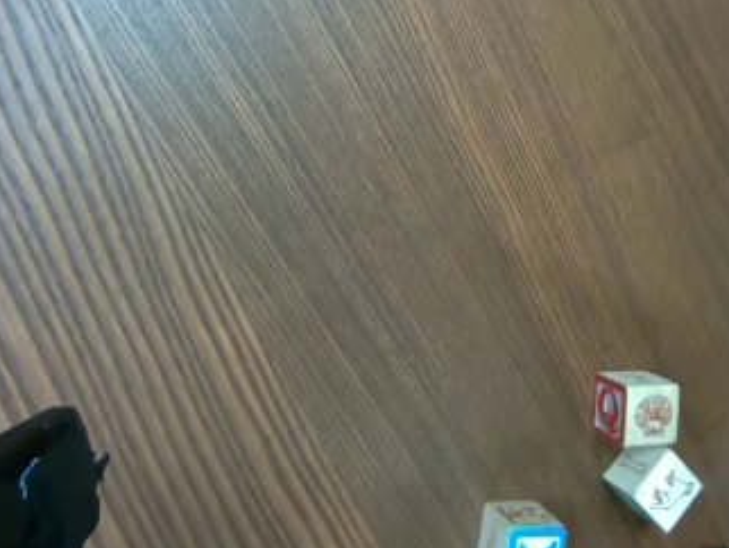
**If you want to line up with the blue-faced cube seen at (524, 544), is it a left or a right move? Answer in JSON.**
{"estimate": "right"}

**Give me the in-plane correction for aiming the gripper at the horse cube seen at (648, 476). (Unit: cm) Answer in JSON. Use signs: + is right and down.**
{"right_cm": 9.6, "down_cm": 20.8}

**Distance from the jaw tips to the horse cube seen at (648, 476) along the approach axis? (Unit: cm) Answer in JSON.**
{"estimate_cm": 18.5}

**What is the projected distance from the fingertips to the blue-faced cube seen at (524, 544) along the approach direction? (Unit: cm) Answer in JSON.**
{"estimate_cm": 15.4}

